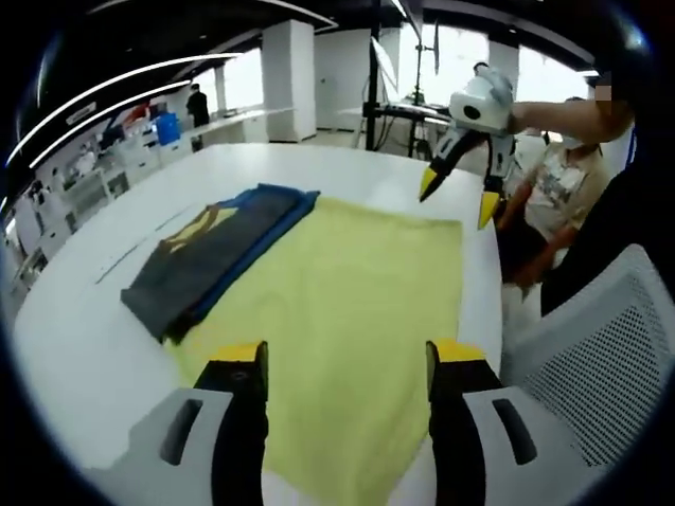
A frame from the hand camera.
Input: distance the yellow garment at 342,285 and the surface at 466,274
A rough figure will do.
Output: Straight line: 15 cm.
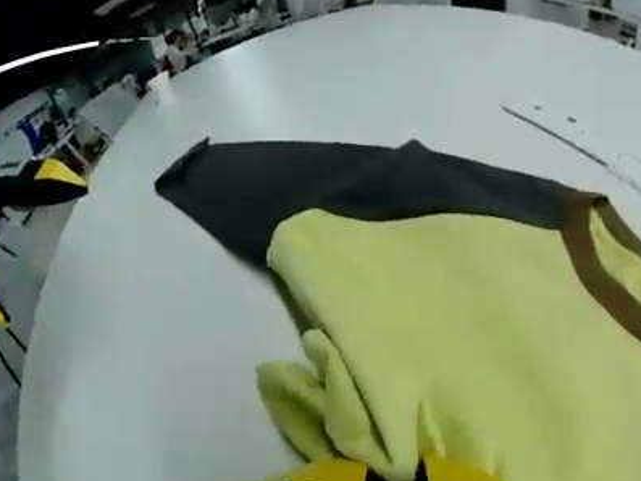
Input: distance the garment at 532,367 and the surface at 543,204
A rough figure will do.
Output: Straight line: 11 cm.
